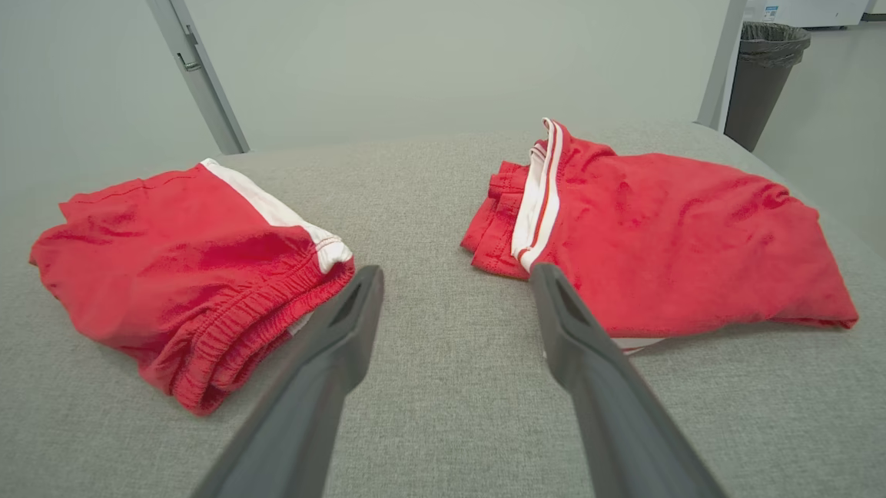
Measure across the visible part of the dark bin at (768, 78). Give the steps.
True size ≈ 30.0 cm
Edge pixels: (757, 141), (778, 24)
Size in pixels = √((778 − 757)² + (141 − 24)²) = 119 px
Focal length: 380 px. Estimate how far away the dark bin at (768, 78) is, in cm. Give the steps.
Depth = focal length × true size / size in pixels = 380 × 30.0 / 119 = 95.8 cm
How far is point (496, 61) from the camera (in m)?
0.659
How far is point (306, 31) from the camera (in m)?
0.655
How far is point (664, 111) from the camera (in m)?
0.689
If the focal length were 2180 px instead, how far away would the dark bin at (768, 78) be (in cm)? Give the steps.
Depth = focal length × true size / size in pixels = 2180 × 30.0 / 119 = 549.6 cm
